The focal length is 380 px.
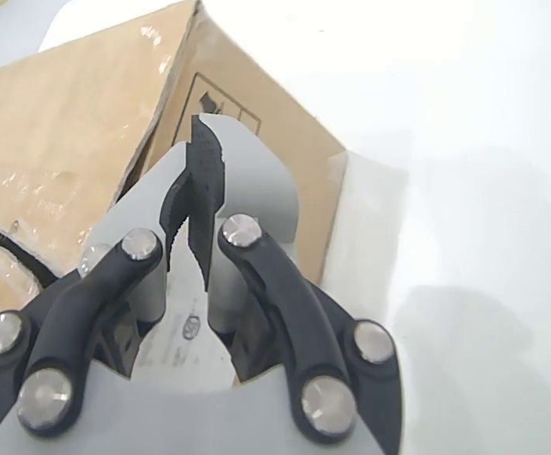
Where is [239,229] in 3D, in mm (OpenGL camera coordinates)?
(-8, 0, -85)

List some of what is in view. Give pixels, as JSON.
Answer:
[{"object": "box", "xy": [54, 135]}]

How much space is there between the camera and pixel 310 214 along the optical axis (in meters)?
0.238

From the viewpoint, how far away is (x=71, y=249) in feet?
0.457

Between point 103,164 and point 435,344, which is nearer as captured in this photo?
point 103,164

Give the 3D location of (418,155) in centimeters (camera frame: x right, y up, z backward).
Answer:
(8.7, 4.5, -24.4)

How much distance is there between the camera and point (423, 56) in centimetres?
25.4

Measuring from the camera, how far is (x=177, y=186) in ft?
0.327

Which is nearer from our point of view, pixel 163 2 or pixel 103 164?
pixel 103 164

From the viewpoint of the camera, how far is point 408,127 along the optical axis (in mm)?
251

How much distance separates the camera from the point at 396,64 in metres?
0.263

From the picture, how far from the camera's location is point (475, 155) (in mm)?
228

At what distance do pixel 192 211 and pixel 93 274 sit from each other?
45 millimetres

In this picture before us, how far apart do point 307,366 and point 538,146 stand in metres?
0.209

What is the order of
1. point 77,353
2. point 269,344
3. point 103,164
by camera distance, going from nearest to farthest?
point 77,353 → point 269,344 → point 103,164

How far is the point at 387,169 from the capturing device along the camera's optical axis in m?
0.253

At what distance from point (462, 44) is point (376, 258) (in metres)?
0.149

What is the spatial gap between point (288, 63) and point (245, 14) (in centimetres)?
9.6
